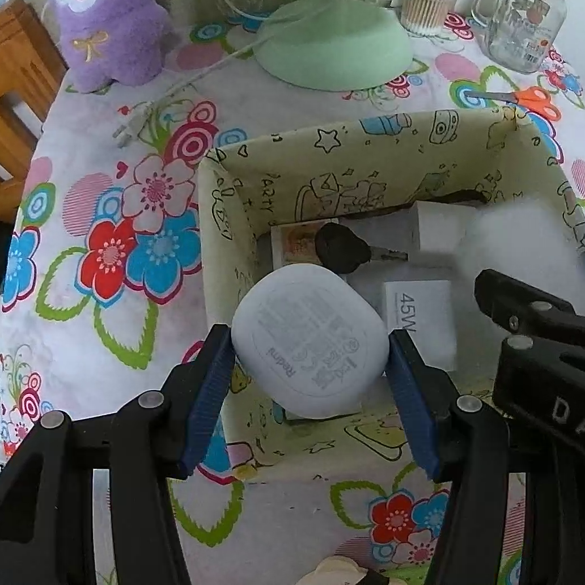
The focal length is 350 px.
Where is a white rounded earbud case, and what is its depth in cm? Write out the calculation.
Position in the image: (309, 342)
Opposite edges: (252, 287), (365, 394)
Size in the image = sqrt((365 - 252)^2 + (394 - 287)^2) = 156 px
True size: about 5.0 cm
Depth = focal length * true size / size in the image = 350 * 5.0 / 156 = 11.2 cm
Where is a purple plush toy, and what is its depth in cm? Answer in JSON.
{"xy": [105, 1], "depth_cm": 23.4}
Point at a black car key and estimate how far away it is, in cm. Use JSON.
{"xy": [342, 248], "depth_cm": 20.5}
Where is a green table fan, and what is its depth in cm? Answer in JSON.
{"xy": [332, 41], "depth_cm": 30.9}
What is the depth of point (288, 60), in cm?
31.3
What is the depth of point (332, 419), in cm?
17.6
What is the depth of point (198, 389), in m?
0.080
